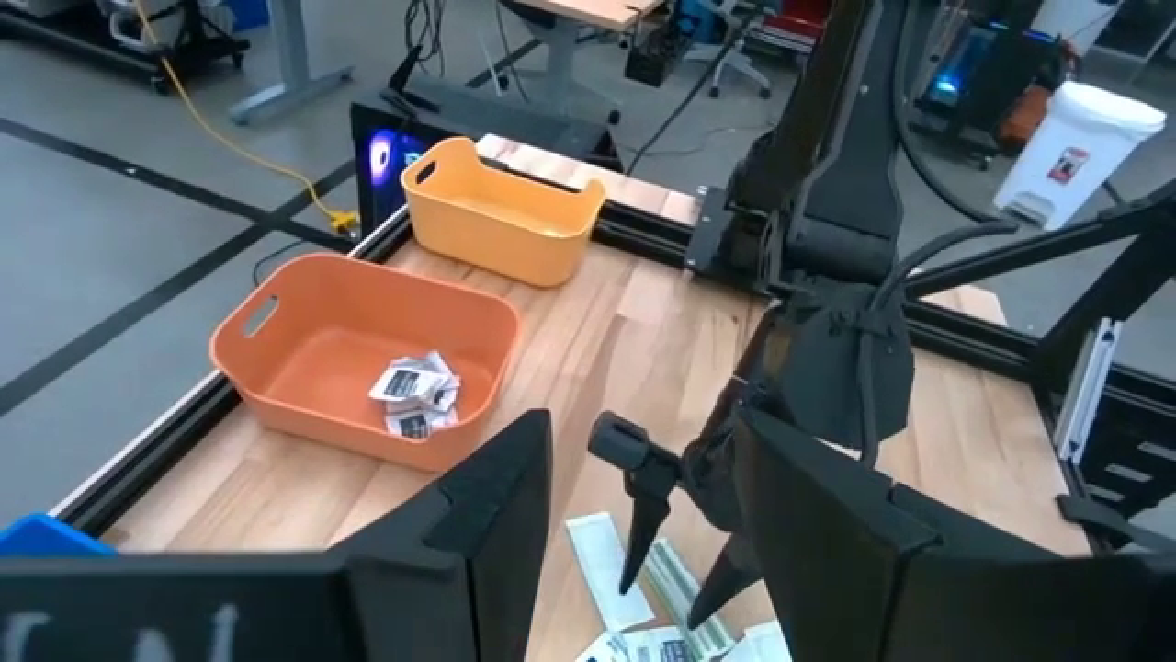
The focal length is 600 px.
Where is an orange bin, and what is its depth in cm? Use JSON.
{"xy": [340, 315], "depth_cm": 52.9}
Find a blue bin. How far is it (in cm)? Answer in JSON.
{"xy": [39, 536], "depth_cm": 32.7}
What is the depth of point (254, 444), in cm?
44.9
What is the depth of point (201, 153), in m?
2.172
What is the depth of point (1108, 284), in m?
0.586
